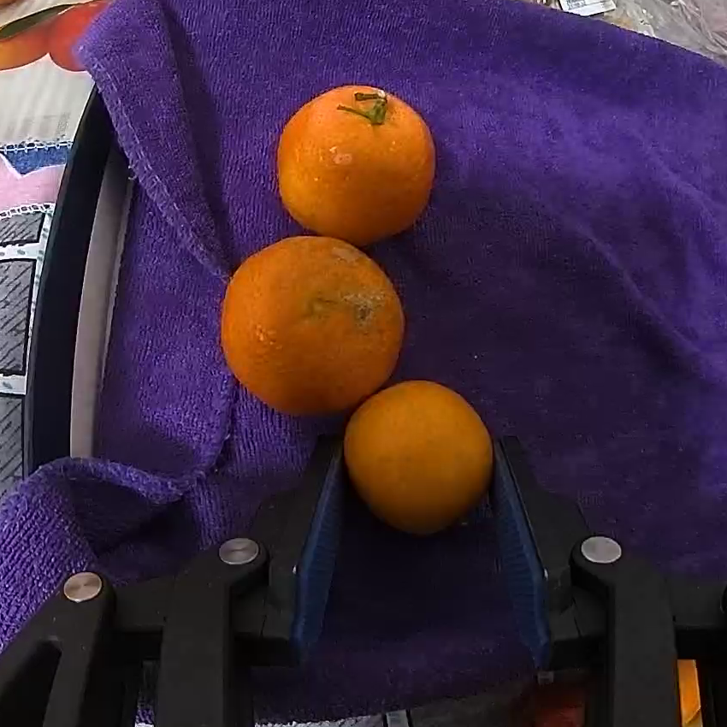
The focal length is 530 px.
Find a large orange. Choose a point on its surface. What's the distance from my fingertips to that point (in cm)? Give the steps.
Where the fingertips would meet: at (415, 455), depth ≈ 13.1 cm
Large orange: at (309, 312), depth ≈ 10.5 cm
Forward = object depth − fingertip depth = 10.5 − 13.1 = -2.6 cm
Right of the fingertips ≈ -2.1 cm
Down from the fingertips ≈ -3.6 cm
Straight-line distance = √(forward² + right² + down²) = √((-2.6)² + (-2.1)² + (-3.6)²) = 4.9 cm
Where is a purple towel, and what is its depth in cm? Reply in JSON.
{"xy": [580, 277], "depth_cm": 16.3}
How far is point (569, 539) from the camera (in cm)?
7.9
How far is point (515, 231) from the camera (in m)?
0.164
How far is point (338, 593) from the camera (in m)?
0.112
